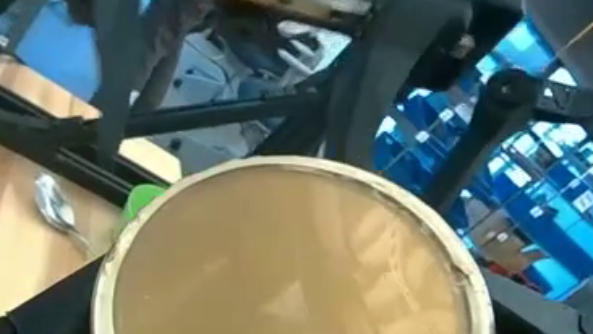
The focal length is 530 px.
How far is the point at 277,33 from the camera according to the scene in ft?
0.706

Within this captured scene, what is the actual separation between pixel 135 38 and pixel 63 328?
11.4 centimetres

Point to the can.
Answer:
[290, 312]

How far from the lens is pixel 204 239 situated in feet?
0.280

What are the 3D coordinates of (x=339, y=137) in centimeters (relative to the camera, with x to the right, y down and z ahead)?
(1.4, -1.0, 18.1)

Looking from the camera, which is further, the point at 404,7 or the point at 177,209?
the point at 404,7

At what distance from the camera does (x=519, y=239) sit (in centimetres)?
529.3

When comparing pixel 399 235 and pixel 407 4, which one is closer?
pixel 399 235

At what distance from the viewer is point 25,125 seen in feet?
1.637

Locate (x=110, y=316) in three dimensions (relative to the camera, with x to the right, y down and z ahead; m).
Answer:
(-0.027, 0.022, 0.073)

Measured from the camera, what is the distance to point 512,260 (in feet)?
17.415

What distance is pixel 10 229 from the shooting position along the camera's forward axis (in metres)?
0.426

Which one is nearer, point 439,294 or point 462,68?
point 439,294

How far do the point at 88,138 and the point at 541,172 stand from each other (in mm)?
5347

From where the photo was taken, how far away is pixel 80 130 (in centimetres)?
51.6

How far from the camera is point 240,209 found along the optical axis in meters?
0.089

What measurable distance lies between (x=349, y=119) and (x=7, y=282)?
1.103ft
